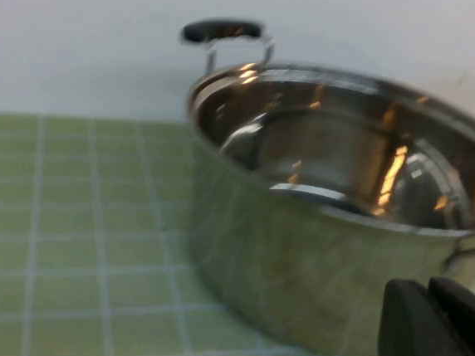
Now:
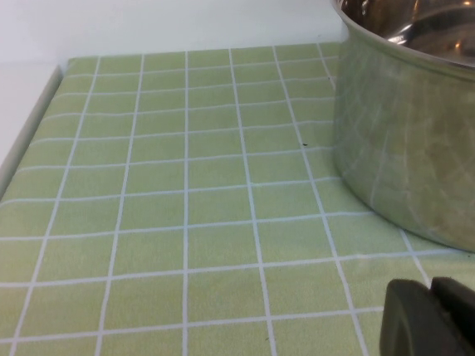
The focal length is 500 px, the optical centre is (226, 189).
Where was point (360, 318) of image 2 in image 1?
out of view
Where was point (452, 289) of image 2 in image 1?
on the gripper
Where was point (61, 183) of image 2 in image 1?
out of view
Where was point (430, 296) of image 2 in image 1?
on the gripper
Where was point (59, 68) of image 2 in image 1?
out of view
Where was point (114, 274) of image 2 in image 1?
out of view
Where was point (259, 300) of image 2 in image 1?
out of view
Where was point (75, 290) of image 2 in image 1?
out of view
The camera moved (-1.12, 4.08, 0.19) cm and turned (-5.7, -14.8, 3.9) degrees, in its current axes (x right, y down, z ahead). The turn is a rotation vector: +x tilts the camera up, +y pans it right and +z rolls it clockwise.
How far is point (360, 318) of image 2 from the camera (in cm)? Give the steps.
In image 1: out of view, so can't triangulate
Estimated depth ≈ 30.2 cm
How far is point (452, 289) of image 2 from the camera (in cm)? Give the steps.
In image 1: it moves with the camera, so can't triangulate
Estimated depth ≈ 10.4 cm
